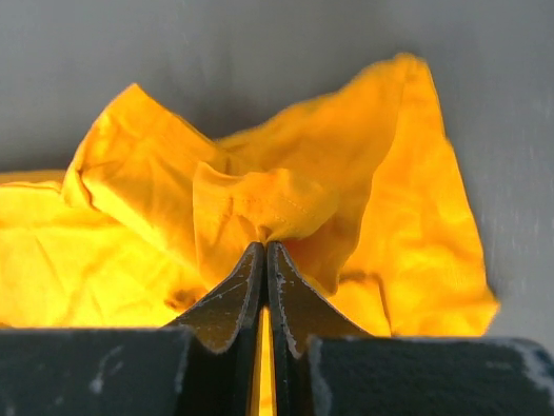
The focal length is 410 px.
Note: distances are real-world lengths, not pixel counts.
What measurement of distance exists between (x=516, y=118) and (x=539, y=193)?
0.127 ft

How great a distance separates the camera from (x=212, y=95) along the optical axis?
24.4 cm

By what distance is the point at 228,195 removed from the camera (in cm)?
14.8

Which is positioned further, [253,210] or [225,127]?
[225,127]

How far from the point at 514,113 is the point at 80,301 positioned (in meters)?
0.332

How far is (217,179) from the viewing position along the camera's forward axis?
0.154m

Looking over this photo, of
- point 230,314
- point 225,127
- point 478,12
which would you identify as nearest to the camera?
point 230,314

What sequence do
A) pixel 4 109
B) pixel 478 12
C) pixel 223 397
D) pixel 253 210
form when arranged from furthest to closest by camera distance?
1. pixel 4 109
2. pixel 478 12
3. pixel 253 210
4. pixel 223 397

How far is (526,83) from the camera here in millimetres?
188

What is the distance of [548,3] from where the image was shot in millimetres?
176

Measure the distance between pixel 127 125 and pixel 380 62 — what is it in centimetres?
13.1

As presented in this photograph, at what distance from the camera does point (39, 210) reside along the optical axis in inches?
12.46

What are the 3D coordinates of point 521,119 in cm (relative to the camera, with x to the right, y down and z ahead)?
(11.6, -4.2, 19.3)

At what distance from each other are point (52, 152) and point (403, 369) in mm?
325

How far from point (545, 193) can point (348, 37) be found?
124mm

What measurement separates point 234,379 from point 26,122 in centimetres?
32.2

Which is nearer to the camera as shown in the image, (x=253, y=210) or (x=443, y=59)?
(x=253, y=210)

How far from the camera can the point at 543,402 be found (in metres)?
0.031

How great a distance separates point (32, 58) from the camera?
281 millimetres

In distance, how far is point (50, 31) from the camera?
10.60 inches

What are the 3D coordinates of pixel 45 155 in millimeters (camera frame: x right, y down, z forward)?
(-172, -39, 304)

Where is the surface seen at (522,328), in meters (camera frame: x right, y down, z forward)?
(0.133, 0.065, 0.223)
